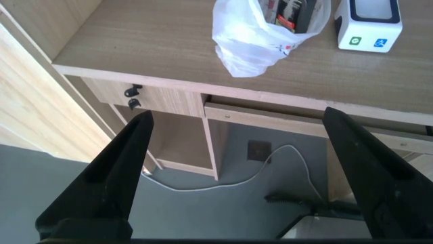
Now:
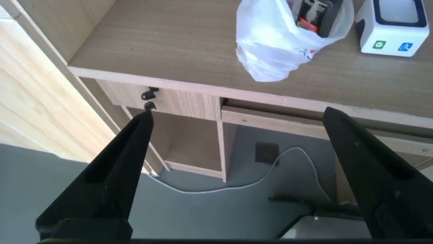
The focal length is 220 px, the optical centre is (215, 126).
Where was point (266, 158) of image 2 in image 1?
[259, 156]
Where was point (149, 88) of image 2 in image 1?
[133, 85]
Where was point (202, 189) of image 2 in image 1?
[194, 187]
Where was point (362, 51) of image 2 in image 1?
[340, 47]
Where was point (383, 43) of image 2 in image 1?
[359, 39]
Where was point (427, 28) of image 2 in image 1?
[400, 24]
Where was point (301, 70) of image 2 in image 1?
[278, 65]
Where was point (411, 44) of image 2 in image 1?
[386, 40]
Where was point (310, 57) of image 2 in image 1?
[286, 53]
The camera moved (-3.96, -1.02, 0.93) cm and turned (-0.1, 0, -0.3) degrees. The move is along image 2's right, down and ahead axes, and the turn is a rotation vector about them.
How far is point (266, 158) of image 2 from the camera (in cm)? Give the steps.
Same point in image 1: (259, 156)
Lens distortion: small
Without the rotation = (259, 156) rotated by (0.1, 0, 0.3) degrees = (259, 156)
Disparity in x = 259 - 266 = -7 px, too small to triangulate
Depth ≈ 108.2 cm
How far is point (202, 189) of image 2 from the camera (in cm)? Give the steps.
Same point in image 1: (194, 187)
Lens distortion: small
Without the rotation = (194, 187) rotated by (0.1, 0, 0.3) degrees = (194, 186)
Disparity in x = 194 - 202 = -8 px, too small to triangulate
Depth ≈ 103.2 cm
